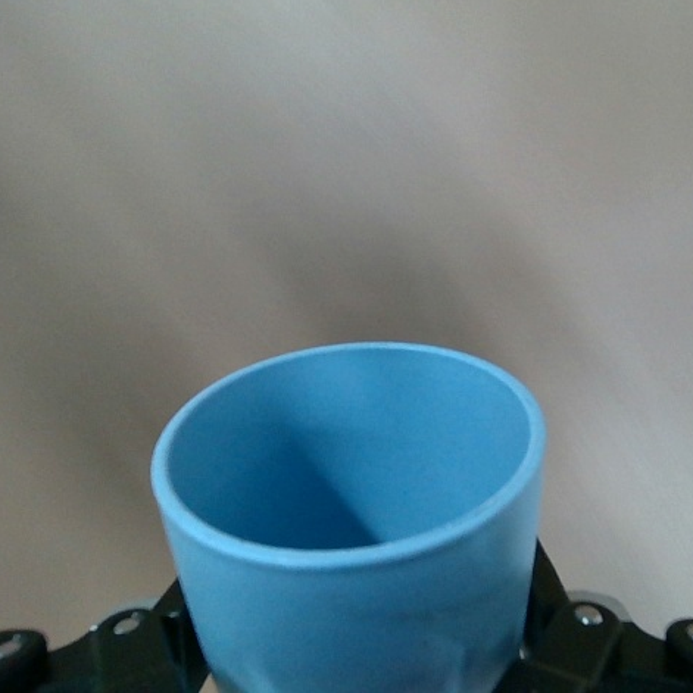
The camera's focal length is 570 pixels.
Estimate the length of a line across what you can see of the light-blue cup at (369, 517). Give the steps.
Real size: about 6.6 cm
Endpoints: (162, 517), (537, 517)
Size in the image = 537 - 162 = 375 px
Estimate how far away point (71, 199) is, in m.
0.306
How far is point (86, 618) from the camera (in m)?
0.301
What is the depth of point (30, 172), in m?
0.311
